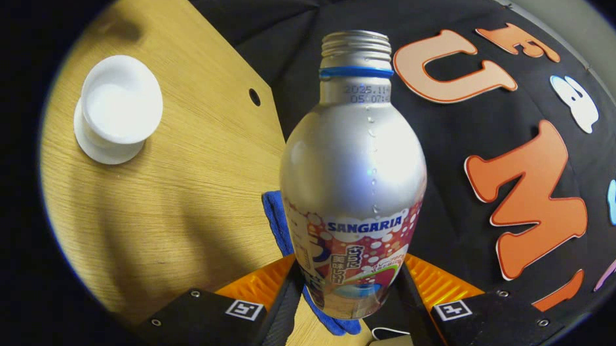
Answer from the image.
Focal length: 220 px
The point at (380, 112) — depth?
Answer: About 7.2 cm.
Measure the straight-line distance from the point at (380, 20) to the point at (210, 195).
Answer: About 62.8 cm.
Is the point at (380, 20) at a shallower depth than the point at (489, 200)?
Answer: No.
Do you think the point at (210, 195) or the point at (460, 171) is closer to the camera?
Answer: The point at (210, 195).
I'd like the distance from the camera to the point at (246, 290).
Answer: About 9.3 cm.
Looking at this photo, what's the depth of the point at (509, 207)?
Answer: About 25.6 cm.
